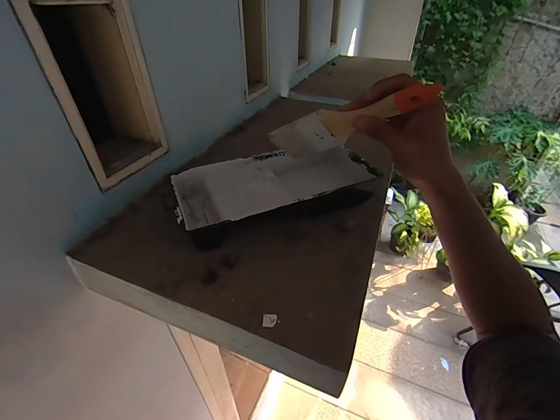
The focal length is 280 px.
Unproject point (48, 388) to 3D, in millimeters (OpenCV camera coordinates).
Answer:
(-351, 272, 422)

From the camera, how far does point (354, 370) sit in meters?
2.362

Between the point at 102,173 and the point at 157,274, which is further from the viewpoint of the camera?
the point at 102,173

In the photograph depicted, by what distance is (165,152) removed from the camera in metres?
0.525

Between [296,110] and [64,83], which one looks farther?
[296,110]

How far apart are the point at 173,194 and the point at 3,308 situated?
0.891 feet

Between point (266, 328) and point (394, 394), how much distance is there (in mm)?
2596

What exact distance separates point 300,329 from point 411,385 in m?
2.673

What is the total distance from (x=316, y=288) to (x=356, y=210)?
0.535 ft

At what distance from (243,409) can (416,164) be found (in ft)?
5.651

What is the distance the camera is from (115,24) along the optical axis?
398mm

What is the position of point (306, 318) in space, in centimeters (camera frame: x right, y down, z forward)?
(3.1, 12.5, 32.0)

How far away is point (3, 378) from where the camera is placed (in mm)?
381

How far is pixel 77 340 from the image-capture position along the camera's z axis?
0.440 meters

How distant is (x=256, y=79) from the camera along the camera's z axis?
2.781 feet

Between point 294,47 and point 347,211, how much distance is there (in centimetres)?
78.4

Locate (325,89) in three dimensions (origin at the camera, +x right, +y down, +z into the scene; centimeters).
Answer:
(17.8, -46.9, 107.9)

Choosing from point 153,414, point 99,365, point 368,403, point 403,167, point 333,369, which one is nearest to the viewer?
point 333,369

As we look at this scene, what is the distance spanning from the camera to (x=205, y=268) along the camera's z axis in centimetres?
37.3

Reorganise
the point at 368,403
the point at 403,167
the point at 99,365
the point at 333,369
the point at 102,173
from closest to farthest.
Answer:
the point at 333,369, the point at 403,167, the point at 102,173, the point at 99,365, the point at 368,403

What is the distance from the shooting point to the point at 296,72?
1054mm

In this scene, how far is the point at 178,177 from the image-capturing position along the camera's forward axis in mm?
460

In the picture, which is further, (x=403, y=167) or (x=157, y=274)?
(x=157, y=274)
